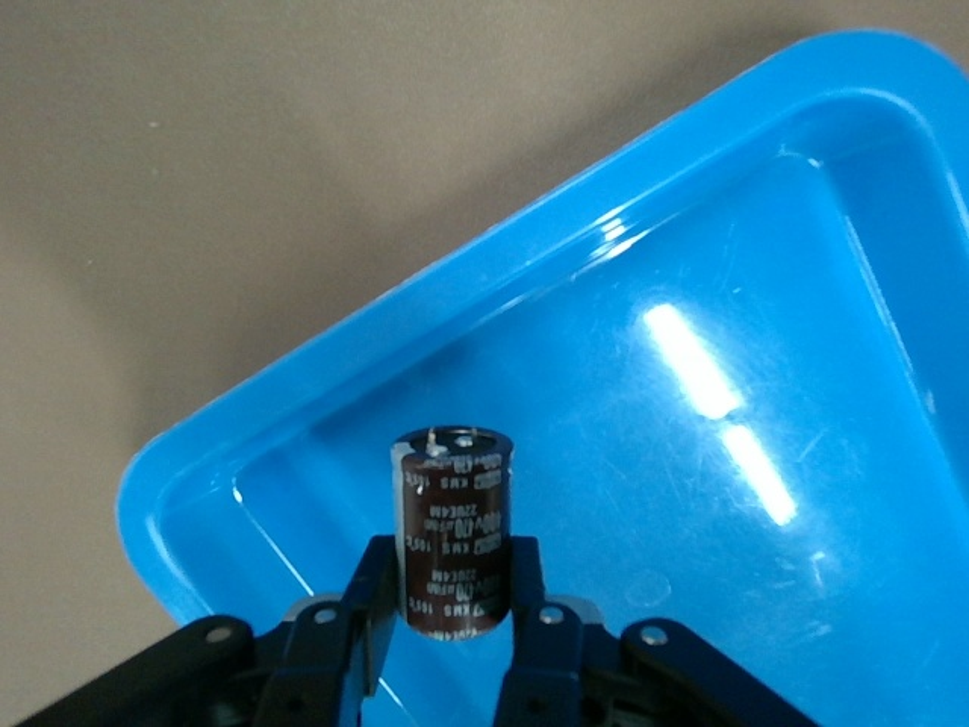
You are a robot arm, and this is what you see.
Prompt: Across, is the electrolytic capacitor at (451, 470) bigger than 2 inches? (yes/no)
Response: no

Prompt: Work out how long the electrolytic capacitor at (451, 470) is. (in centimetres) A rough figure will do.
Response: ~5 centimetres

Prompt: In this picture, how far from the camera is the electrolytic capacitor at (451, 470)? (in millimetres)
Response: ~129 millimetres

